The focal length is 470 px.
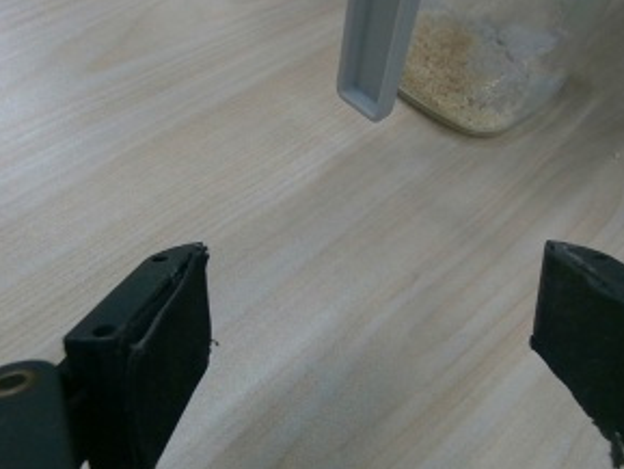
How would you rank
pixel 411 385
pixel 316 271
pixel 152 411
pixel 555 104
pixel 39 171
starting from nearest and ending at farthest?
pixel 152 411 < pixel 411 385 < pixel 316 271 < pixel 39 171 < pixel 555 104

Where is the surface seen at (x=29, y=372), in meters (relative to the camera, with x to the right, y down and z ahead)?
(-0.040, 0.020, 0.068)

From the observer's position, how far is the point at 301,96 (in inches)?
7.99

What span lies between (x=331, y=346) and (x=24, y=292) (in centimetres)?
9.8

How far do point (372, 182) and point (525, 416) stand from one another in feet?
0.31

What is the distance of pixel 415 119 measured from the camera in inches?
7.71

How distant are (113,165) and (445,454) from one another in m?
0.15

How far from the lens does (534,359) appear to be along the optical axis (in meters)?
0.14

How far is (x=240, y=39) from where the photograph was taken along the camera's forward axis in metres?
0.22

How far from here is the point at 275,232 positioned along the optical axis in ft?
0.54

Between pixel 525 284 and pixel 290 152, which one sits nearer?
pixel 525 284

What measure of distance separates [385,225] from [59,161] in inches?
4.91

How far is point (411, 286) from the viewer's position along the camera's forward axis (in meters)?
0.15

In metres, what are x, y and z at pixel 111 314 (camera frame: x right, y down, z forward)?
(-0.030, 0.012, 0.072)

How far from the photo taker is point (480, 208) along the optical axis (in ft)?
0.56

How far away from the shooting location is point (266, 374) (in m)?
0.14

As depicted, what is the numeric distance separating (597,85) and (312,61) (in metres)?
0.13

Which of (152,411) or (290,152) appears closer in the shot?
(152,411)

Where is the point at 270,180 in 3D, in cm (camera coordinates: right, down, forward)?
(-1.5, -2.0, 17.7)

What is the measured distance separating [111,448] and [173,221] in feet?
0.35

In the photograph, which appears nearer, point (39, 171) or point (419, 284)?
point (419, 284)

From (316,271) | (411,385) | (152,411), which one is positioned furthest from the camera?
(316,271)

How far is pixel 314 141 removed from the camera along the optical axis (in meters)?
0.19
